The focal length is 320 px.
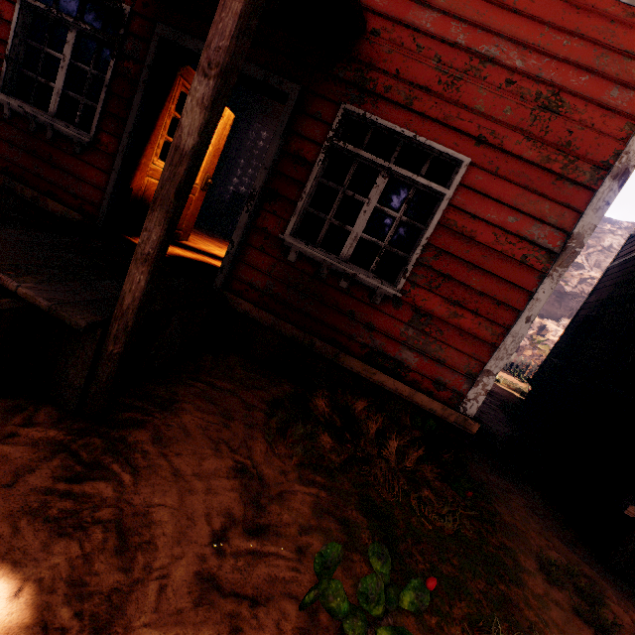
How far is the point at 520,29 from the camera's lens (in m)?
2.92

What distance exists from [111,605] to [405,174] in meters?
3.72

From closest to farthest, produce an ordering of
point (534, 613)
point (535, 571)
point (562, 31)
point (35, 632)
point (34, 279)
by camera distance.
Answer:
point (35, 632) → point (34, 279) → point (534, 613) → point (535, 571) → point (562, 31)

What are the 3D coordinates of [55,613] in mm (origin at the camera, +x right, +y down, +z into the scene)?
(-1045, 1180, 1265)

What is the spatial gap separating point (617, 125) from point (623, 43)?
2.21 ft

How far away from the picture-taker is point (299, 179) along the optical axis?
345 cm

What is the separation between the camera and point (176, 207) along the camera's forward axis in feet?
5.98

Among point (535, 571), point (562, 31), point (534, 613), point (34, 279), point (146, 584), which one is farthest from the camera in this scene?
point (562, 31)

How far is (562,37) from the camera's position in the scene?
288 cm

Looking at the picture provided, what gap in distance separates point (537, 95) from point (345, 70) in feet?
6.04

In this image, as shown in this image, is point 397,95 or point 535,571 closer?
point 535,571

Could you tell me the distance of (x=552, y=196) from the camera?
3.06 metres

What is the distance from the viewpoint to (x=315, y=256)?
11.5 ft

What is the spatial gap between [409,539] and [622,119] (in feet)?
13.4

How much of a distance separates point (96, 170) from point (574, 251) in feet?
17.6

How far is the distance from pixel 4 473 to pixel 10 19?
17.1 feet

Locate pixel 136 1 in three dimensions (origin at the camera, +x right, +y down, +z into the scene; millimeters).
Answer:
(-1983, -3460, 3477)

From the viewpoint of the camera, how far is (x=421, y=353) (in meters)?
3.51

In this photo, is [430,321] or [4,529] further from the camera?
[430,321]

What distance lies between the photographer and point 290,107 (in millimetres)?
3254

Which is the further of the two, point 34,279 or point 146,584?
point 34,279

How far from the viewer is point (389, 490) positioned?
9.18ft

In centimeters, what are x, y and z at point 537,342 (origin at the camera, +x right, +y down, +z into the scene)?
(1407, 162, 2033)
